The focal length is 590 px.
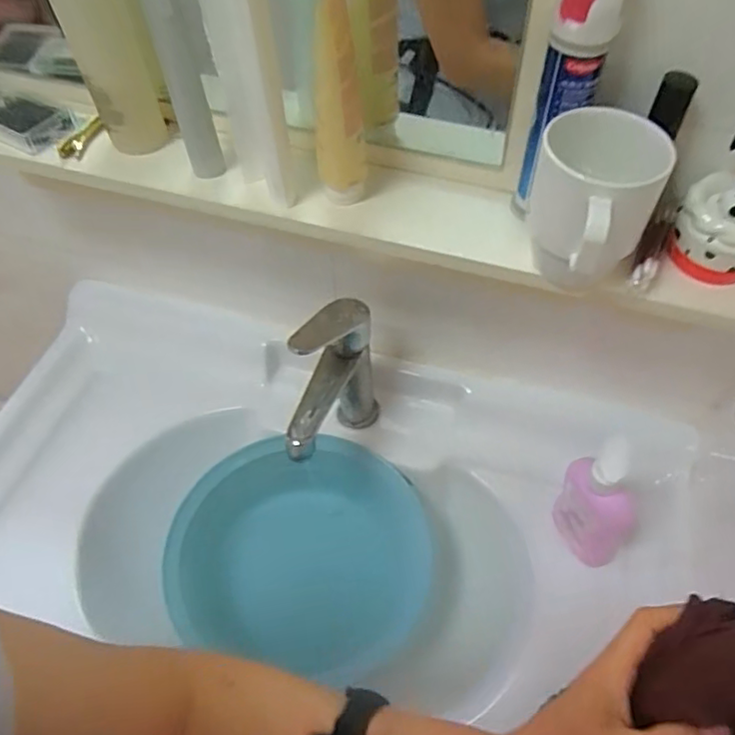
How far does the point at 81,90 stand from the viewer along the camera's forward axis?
581 millimetres

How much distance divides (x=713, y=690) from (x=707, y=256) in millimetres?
286

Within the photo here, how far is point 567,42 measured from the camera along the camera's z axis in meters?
0.368

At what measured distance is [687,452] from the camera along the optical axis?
61.9cm

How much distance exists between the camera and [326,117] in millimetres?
428

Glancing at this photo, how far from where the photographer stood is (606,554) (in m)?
0.603

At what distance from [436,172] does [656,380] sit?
1.102 feet

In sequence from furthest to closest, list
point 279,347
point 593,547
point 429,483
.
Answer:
point 279,347
point 429,483
point 593,547

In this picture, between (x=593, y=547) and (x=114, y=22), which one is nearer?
(x=114, y=22)

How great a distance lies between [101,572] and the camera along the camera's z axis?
0.674 m

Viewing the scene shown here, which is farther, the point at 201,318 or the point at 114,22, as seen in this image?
the point at 201,318

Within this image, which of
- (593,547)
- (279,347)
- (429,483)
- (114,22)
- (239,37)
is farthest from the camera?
(279,347)

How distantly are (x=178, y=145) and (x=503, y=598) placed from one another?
0.551 meters

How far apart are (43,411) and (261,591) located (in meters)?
0.367

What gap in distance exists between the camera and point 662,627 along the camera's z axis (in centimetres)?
30.9

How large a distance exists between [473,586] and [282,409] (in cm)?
31.4

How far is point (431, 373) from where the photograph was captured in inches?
28.07

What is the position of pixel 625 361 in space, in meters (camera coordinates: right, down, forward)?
(0.286, -0.005, 0.623)

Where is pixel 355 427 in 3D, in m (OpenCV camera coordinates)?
(-0.011, 0.079, 0.729)

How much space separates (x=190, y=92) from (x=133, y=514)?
467mm

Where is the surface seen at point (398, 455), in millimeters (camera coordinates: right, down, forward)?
(42, 111, 706)

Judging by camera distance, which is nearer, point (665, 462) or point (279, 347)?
point (665, 462)

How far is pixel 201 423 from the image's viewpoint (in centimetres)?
76.0
